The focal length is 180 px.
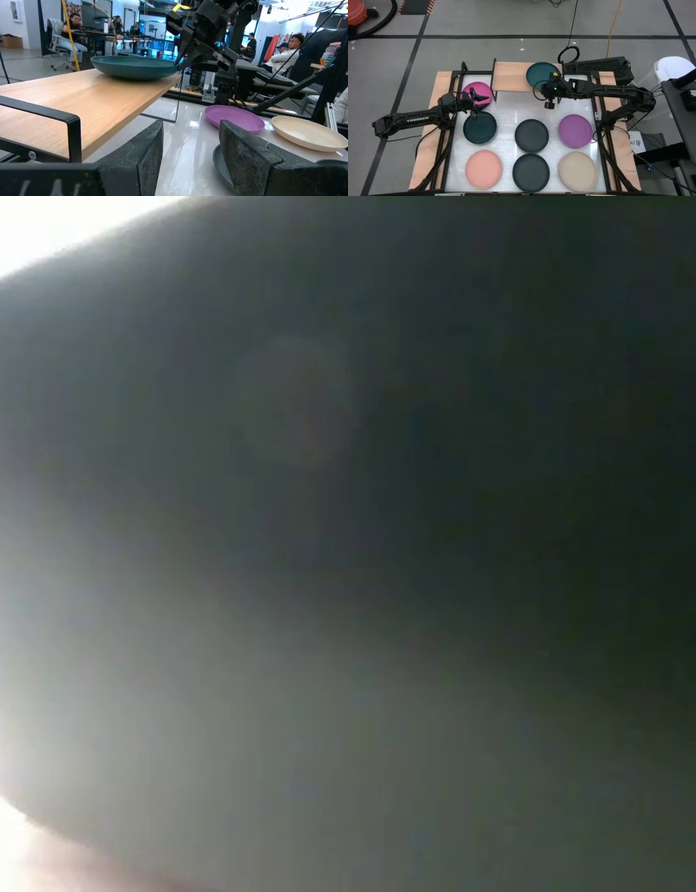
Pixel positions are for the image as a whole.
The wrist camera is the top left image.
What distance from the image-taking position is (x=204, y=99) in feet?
2.45

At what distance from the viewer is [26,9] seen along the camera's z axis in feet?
15.35

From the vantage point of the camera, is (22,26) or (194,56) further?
(22,26)

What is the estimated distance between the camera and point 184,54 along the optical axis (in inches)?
15.26

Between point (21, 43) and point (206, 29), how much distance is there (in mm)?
6407

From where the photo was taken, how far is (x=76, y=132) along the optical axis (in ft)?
0.45

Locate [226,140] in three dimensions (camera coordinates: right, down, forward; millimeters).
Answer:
(27, 22, 92)

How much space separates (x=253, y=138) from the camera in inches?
3.02

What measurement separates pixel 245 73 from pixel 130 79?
83.5 cm

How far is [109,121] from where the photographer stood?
7.91 inches

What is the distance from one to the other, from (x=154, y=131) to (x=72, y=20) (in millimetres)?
4454

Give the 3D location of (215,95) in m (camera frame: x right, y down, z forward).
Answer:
(0.183, -0.010, 0.789)

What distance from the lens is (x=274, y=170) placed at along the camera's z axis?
0.178 ft

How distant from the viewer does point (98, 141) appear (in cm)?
16.6

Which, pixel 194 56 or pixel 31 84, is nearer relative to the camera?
pixel 31 84

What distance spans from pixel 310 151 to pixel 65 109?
57.8cm

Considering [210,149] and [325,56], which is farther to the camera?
[325,56]
